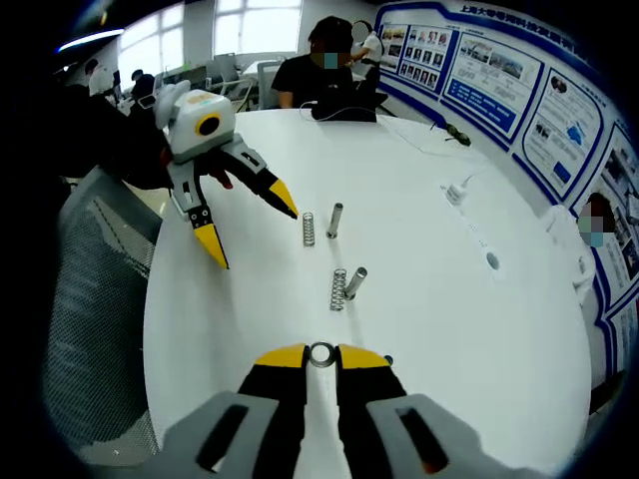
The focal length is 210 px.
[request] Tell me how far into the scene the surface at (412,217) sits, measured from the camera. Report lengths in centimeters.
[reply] 35.3cm.
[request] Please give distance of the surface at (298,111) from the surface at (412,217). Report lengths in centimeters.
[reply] It's about 54.5cm.
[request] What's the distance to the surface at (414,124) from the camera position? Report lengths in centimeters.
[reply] The camera is 71.7cm from the surface at (414,124).
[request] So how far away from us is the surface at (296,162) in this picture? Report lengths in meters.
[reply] 0.407m from the camera.
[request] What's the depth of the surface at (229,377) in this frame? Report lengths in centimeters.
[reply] It's 17.5cm away.
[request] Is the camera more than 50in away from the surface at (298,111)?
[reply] no
